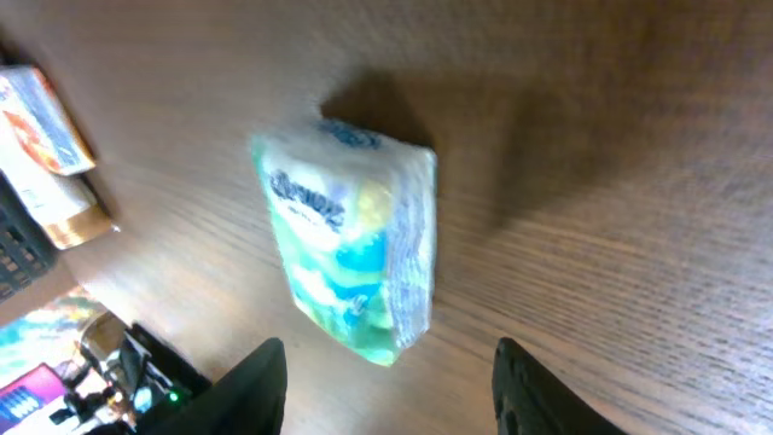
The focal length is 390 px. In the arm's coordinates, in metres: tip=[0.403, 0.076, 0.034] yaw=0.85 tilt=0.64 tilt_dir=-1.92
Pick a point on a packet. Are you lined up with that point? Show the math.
Packet: at (347, 180)
Spot straight below the gripper: (464, 256)
Offset right in the image ≈ -0.018 m
Offset up in the image ≈ 0.039 m
Image right, in the arm's axes = (cos(yaw), sin(yaw)) = (cos(0.85), sin(0.85)) = (0.660, 0.751)
Image up, in the arm's axes = (-sin(yaw), cos(yaw)) = (-0.751, 0.660)
Move = offset right × image right + offset up × image up = -0.018 × (0.660, 0.751) + 0.039 × (-0.751, 0.660) = (-0.041, 0.012) m
Goal = tip + move = (0.403, 0.076) + (-0.041, 0.012) = (0.362, 0.088) m
Length of the move = √((-0.041)² + 0.012²) = 0.043 m
Lined up (within 0.02 m)? 0.043 ≥ 0.02, so no
